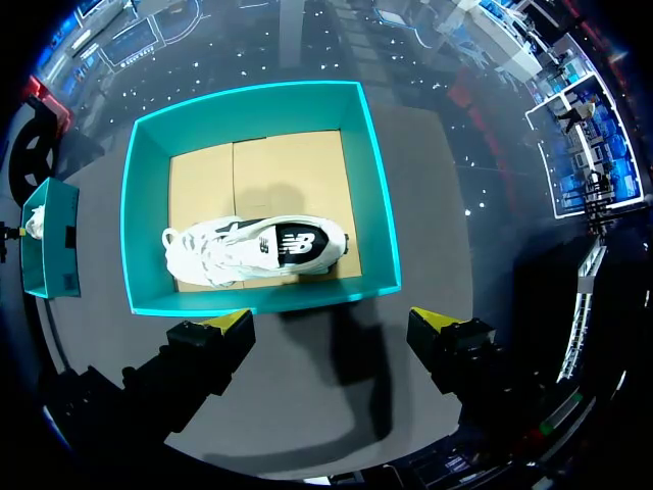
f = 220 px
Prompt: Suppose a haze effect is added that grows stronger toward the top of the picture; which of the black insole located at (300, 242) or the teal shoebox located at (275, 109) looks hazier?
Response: The teal shoebox.

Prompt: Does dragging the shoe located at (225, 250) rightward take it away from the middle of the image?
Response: No.

